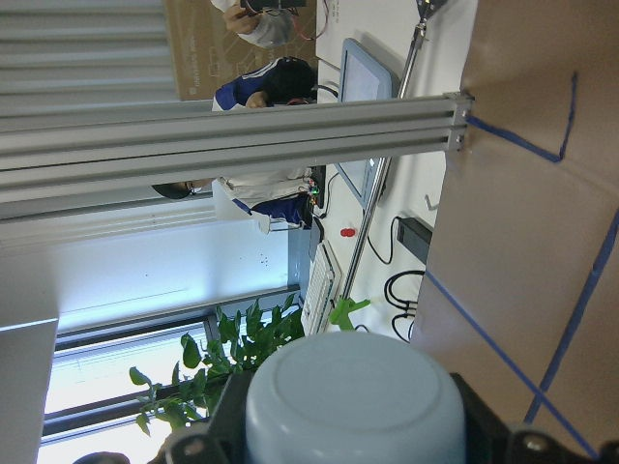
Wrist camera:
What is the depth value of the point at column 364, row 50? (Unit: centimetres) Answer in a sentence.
From the lens, the point at column 364, row 50 is about 85.1 centimetres away.
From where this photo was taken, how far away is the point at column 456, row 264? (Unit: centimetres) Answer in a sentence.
The range from the camera to the point at column 456, row 264 is 60.8 centimetres.
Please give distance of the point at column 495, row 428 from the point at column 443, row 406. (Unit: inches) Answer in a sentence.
Measured in 3D, the distance from the point at column 495, row 428 to the point at column 443, row 406 is 0.6 inches.
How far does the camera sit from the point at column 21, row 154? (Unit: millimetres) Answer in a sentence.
The depth of the point at column 21, row 154 is 393 millimetres.
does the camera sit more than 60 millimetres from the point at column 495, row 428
yes
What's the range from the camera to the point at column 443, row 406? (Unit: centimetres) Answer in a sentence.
From where the picture was taken, the point at column 443, row 406 is about 11.3 centimetres away.
